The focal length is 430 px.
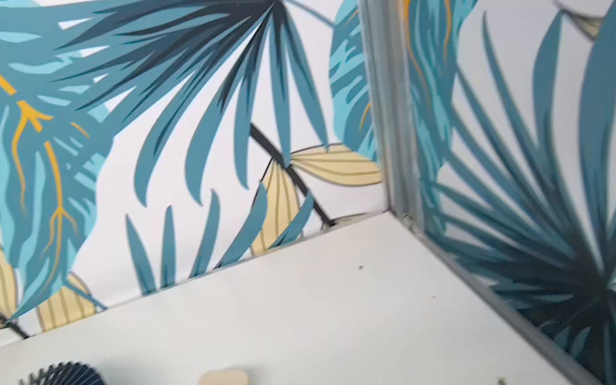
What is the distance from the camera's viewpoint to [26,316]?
50.5 centimetres

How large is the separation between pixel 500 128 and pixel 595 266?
123 millimetres

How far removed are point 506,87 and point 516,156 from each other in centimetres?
5.5

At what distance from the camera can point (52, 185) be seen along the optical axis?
0.47m

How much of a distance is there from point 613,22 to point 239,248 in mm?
422

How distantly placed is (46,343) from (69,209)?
0.517 ft

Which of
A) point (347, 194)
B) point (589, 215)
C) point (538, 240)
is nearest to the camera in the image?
point (589, 215)

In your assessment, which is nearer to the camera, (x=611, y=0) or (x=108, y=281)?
(x=611, y=0)

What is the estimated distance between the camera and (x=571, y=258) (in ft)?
1.27

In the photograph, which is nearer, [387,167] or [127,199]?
[127,199]

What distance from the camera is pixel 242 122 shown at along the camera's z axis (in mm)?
524

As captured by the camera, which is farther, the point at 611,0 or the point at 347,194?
the point at 347,194

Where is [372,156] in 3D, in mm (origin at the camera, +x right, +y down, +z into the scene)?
(78, -42, 599)

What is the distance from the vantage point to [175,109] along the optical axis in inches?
19.35

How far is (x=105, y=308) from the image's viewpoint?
541 millimetres

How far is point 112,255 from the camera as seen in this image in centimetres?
52.0

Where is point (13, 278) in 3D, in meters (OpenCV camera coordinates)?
(-0.373, 0.101, 0.484)

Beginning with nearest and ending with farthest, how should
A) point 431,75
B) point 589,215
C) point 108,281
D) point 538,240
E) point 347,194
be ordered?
point 589,215
point 538,240
point 431,75
point 108,281
point 347,194

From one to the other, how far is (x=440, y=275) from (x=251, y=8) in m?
0.33

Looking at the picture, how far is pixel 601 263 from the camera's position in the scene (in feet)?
1.18

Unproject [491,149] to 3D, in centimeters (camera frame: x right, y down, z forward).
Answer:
(16.0, -3.5, 43.8)

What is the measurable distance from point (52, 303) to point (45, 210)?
12.5 cm

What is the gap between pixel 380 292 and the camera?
1.509 ft
